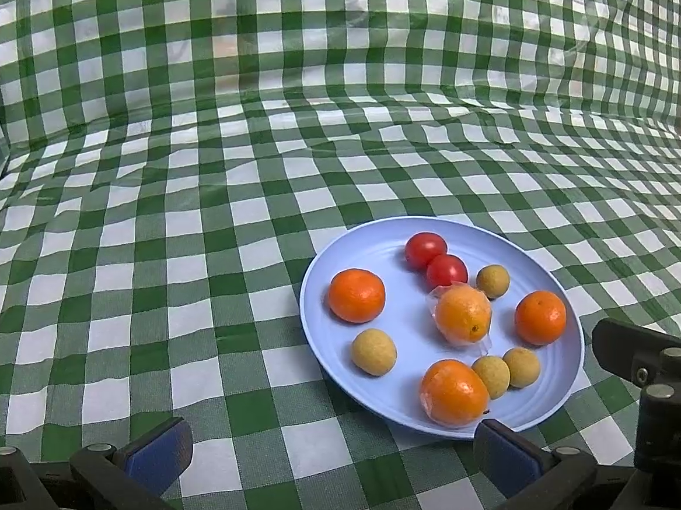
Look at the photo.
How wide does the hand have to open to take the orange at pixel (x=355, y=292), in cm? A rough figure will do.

4cm

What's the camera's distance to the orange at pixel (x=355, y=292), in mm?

284mm

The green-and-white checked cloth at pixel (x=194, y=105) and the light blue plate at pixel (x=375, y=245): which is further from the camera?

the green-and-white checked cloth

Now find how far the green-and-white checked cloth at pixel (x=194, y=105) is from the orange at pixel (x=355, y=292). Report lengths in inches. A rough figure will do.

16in

